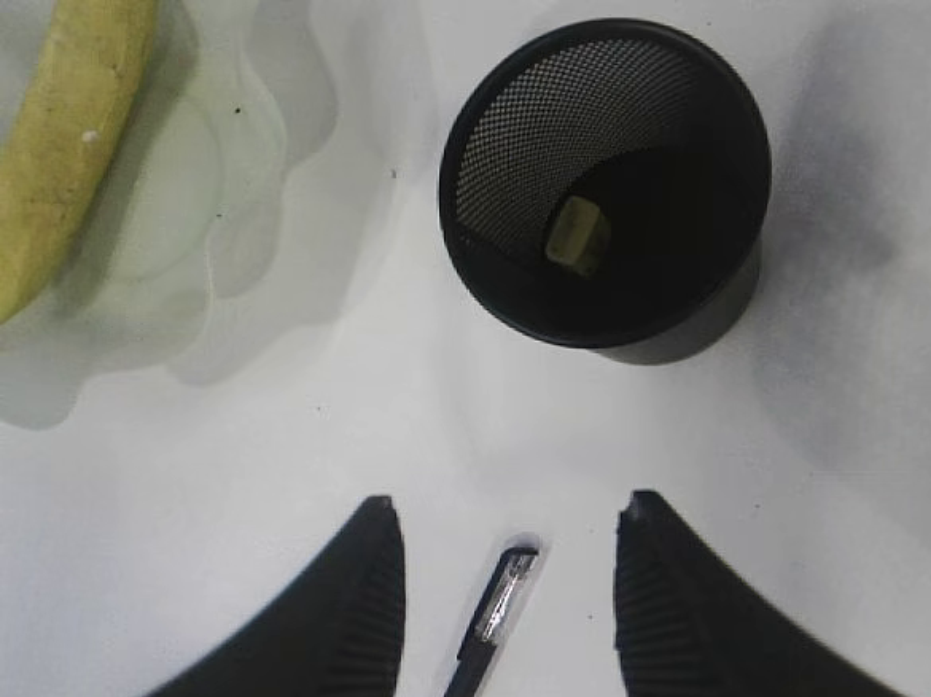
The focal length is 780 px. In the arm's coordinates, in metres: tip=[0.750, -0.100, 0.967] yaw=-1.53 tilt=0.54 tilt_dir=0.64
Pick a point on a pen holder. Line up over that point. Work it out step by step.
Pen holder: pixel (607, 179)
Where the gripper would land: (648, 427)
Error right in the picture ≈ -0.014 m
Error up in the picture ≈ 0.091 m
Picture right, in the arm's axes = (cos(yaw), sin(yaw)) = (cos(-1.53), sin(-1.53)) = (0.041, -0.999)
Picture up, in the arm's axes = (-sin(yaw), cos(yaw)) = (0.999, 0.041)
Move = error right × picture right + error up × picture up = -0.014 × (0.041, -0.999) + 0.091 × (0.999, 0.041) = (0.090, 0.018) m
Goal = tip + move = (0.750, -0.100) + (0.090, 0.018) = (0.840, -0.082) m
Length of the move = √(0.090² + 0.018²) = 0.092 m
Lined up before moving (within 0.02 m)? 0.092 ≥ 0.02, so no
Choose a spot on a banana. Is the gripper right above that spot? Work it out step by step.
Banana: pixel (58, 150)
Where the gripper would land: (648, 427)
Error right in the picture ≈ -0.246 m
Error up in the picture ≈ 0.115 m
Picture right, in the arm's axes = (cos(yaw), sin(yaw)) = (cos(-1.53), sin(-1.53)) = (0.041, -0.999)
Picture up, in the arm's axes = (-sin(yaw), cos(yaw)) = (0.999, 0.041)
Move = error right × picture right + error up × picture up = -0.246 × (0.041, -0.999) + 0.115 × (0.999, 0.041) = (0.105, 0.250) m
Goal = tip + move = (0.750, -0.100) + (0.105, 0.250) = (0.855, 0.150) m
Length of the move = √(0.105² + 0.250²) = 0.271 m
Lined up (within 0.02 m)? 0.271 ≥ 0.02, so no
